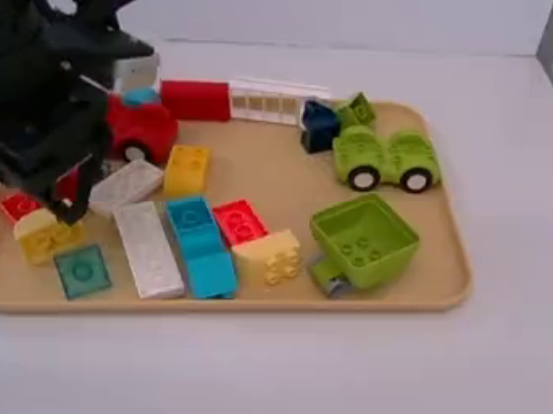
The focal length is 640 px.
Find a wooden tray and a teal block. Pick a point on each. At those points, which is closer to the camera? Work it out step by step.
Wooden tray: pixel (261, 165), depth: about 58.3 cm
Teal block: pixel (81, 268), depth: about 46.4 cm
Compare the depths: 46.4 < 58.3
Answer: teal block
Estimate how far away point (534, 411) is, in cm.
43.8
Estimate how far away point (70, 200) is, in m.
0.419
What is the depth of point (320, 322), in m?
0.469
